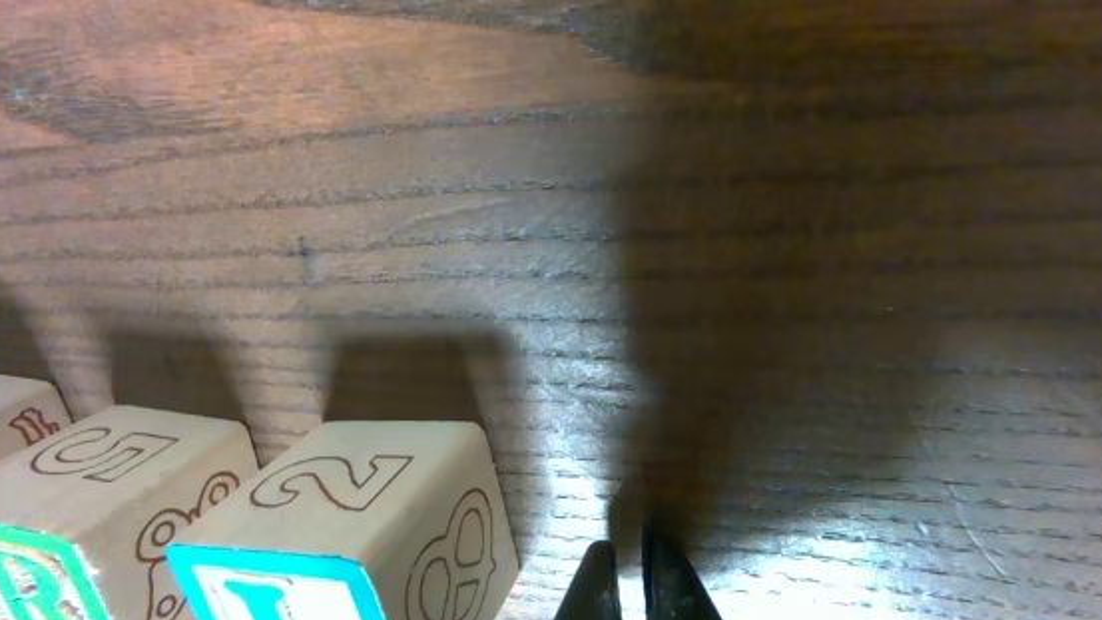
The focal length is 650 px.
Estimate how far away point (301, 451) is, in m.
0.094
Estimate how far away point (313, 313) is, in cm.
9.5
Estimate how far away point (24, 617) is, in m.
0.094
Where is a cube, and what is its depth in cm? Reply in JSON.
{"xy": [26, 415], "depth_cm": 11.3}
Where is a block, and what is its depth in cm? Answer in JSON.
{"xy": [345, 569], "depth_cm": 7.2}
